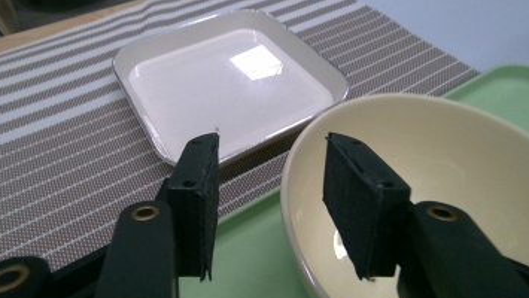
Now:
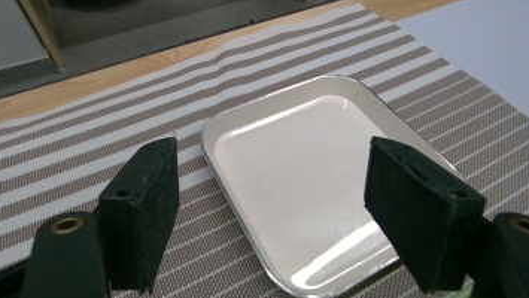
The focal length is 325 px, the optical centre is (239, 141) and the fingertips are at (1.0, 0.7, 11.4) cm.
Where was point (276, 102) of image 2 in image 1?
[188, 33]
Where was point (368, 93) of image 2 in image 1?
[279, 25]
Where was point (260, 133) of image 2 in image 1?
[172, 62]
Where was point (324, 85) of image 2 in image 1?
[236, 19]
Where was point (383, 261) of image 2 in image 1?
[266, 136]
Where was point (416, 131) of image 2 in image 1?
[319, 53]
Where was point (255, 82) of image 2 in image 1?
[176, 23]
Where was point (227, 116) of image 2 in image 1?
[139, 46]
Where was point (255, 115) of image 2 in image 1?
[168, 46]
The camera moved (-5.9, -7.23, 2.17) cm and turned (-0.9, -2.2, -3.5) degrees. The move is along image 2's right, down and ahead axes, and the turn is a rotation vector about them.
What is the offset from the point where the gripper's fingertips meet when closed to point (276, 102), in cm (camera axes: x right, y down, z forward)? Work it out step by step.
In image 1: (188, 33)
Lens distortion: small
With the camera's turn undone = (188, 33) rotated by (0.9, 2.2, 3.5) degrees = (207, 25)
Shift in y = 25 - 102 = -77 px
Pixels from centre = 25 - 141 = -116 px
Depth = (focal length × move down - pixels from centre × move ahead) / shift = (325 × (-7.23) - (-116) × 2.17) / (-77) = (-2349.75 - (-251.72)) / (-77) = -2098.03 / (-77) = 27.2 cm
Right of the camera = (x - centre x) × depth / focal length = (276 - 239) × 27.2 / 325 = 3.1 cm
Down from the camera = (y - centre y) × depth / focal length = (102 - 141) × 27.2 / 325 = -3.3 cm
Offset = (right, down, depth) - fingertips = (3.1, -3.3, 27.2) - (1.0, 0.7, 11.4) = (2.1, -4.0, 15.8) cm
If I closed now, would that point be between the fingertips? no
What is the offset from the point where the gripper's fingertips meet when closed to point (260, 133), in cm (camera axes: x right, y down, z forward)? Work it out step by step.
In image 1: (172, 62)
Lens distortion: small
With the camera's turn undone = (172, 62) rotated by (0.9, 2.2, 3.5) degrees = (190, 54)
Shift in y = 54 - 133 = -79 px
Pixels from centre = 54 - 141 = -87 px
Depth = (focal length × move down - pixels from centre × move ahead) / shift = (325 × (-7.23) - (-87) × 2.17) / (-79) = (-2349.75 - (-188.79)) / (-79) = -2160.96 / (-79) = 27.4 cm
Right of the camera = (x - centre x) × depth / focal length = (260 - 239) × 27.4 / 325 = 1.8 cm
Down from the camera = (y - centre y) × depth / focal length = (133 - 141) × 27.4 / 325 = -0.7 cm
Offset = (right, down, depth) - fingertips = (1.8, -0.7, 27.4) - (1.0, 0.7, 11.4) = (0.8, -1.4, 16.0) cm
If I closed now, would that point be between the fingertips? no
